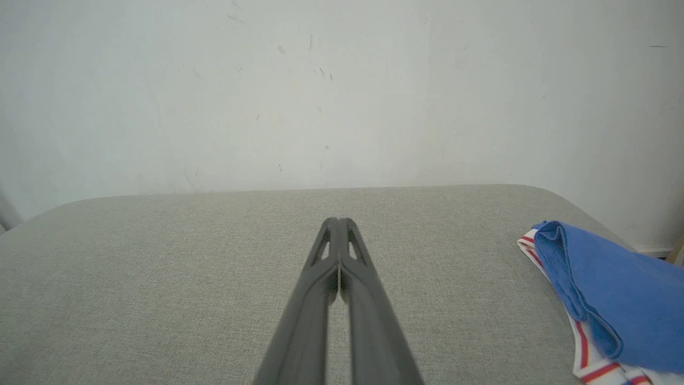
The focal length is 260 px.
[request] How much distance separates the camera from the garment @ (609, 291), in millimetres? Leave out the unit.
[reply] 215
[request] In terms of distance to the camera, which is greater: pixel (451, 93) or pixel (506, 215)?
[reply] pixel (451, 93)
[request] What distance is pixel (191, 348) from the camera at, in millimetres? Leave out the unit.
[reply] 225
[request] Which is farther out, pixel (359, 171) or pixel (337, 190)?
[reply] pixel (359, 171)
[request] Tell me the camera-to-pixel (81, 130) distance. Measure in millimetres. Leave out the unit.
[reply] 684
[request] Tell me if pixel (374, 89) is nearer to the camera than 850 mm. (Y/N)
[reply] Y.
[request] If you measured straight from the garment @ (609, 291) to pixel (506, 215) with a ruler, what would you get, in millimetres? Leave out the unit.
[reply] 175
